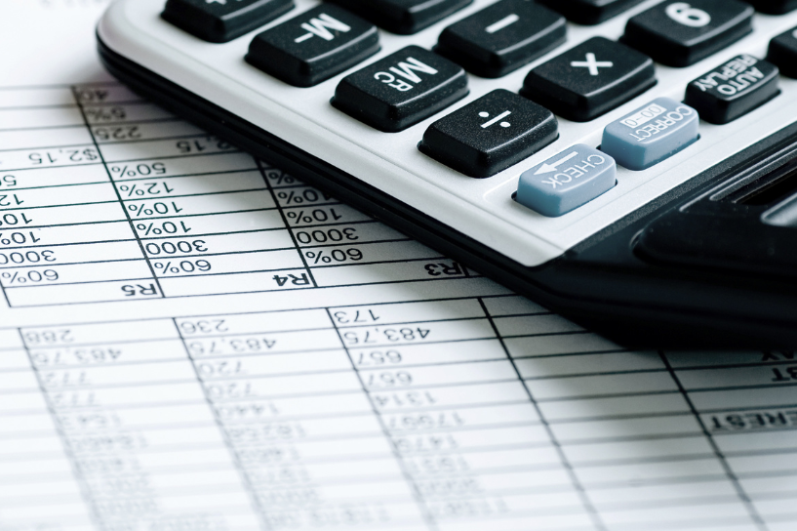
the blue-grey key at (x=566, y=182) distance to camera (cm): 24.4
